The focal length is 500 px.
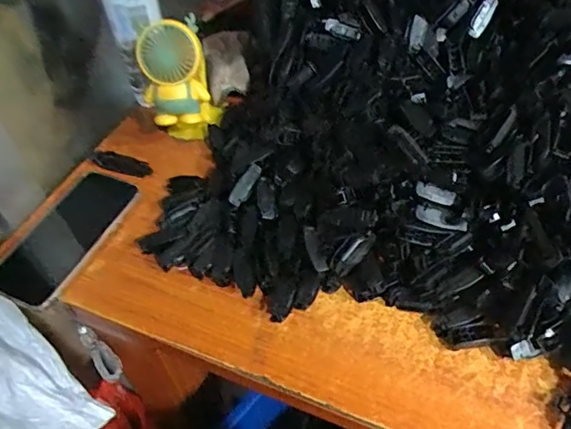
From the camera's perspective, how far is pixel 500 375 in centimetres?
40.5

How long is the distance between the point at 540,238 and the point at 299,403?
0.241m

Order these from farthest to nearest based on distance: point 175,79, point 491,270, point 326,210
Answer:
point 175,79, point 326,210, point 491,270

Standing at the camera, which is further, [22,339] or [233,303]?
[22,339]

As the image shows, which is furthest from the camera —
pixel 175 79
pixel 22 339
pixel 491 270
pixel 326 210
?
pixel 22 339

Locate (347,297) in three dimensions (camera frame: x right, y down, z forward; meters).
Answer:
(0.058, 0.078, 0.462)

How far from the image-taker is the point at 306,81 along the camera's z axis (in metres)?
0.559

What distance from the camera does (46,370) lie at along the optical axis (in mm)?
704

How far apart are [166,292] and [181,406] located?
1.646ft

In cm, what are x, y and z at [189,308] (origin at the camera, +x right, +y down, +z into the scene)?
(-9.0, 8.8, 46.5)

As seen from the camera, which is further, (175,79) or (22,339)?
(22,339)

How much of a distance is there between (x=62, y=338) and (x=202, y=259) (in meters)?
0.645

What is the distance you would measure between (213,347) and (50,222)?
0.300 m

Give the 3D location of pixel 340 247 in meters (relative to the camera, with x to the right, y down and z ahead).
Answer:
(0.050, 0.030, 0.451)

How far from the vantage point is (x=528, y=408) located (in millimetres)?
388

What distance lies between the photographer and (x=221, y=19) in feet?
2.350

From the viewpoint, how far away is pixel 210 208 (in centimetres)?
51.4

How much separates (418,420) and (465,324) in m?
0.091

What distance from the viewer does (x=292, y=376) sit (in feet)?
1.358

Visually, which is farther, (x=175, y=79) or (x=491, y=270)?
(x=175, y=79)

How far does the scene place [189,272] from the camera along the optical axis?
0.487 m

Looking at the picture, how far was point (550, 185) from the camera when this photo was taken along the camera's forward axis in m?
0.409

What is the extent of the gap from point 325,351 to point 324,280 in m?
0.065
